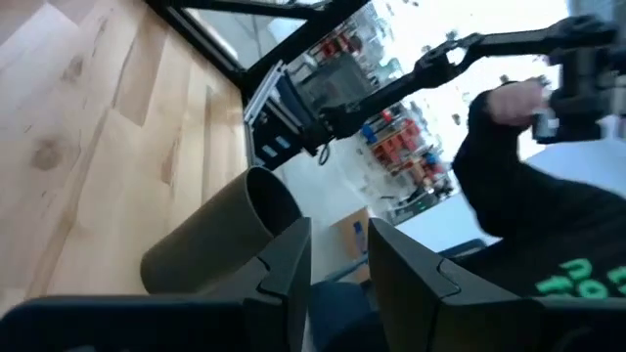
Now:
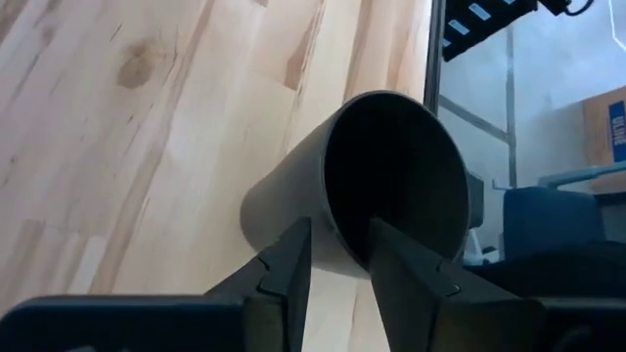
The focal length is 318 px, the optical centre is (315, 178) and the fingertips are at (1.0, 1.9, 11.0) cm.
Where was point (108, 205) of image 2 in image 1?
[25, 261]
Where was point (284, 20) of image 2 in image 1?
[155, 137]
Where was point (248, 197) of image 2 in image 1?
[148, 255]
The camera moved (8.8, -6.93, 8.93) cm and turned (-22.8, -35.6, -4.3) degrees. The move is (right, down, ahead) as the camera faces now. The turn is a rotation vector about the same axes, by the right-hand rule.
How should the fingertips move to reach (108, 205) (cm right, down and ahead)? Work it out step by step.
In image 1: (25, 261)
Lens distortion: small
Corrected for the turn = (25, 261) rotated by (22.8, 35.6, 4.3) degrees = (280, 114)
Disparity in x = 280 - 108 = 172 px
Pixels from centre = 280 - 315 = -35 px
Depth = (focal length × move right - pixels from centre × move ahead) / disparity = (318 × 8.8 - (-35) × 8.93) / 172 = (2798.4 - (-312.55)) / 172 = 3110.95 / 172 = 18.1 cm
Right of the camera = (x - centre x) × depth / focal length = (108 - 315) × 18.1 / 318 = -11.8 cm
Down from the camera = (y - centre y) × depth / focal length = (205 - 178) × 18.1 / 318 = 1.5 cm
From the fingertips = (right, down, depth) - fingertips = (-11.8, 1.5, 18.1) - (1.0, 1.9, 11.0) = (-12.8, -0.4, 7.1) cm
Would the fingertips close on that exact spot? no
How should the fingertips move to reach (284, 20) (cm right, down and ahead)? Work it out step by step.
In image 1: (155, 137)
Lens distortion: small
Corrected for the turn = (155, 137) rotated by (22.8, 35.6, 4.3) degrees = (369, -4)
Disparity in x = 369 - 284 = 85 px
Pixels from centre = 369 - 315 = 54 px
Depth = (focal length × move right - pixels from centre × move ahead) / disparity = (318 × 8.8 - 54 × 8.93) / 85 = (2798.4 - 482.22) / 85 = 2316.18 / 85 = 27.2 cm
Right of the camera = (x - centre x) × depth / focal length = (284 - 315) × 27.2 / 318 = -2.7 cm
Down from the camera = (y - centre y) × depth / focal length = (20 - 178) × 27.2 / 318 = -13.5 cm
From the fingertips = (right, down, depth) - fingertips = (-2.7, -13.5, 27.2) - (1.0, 1.9, 11.0) = (-3.7, -15.4, 16.2) cm
Would the fingertips close on that exact spot? no
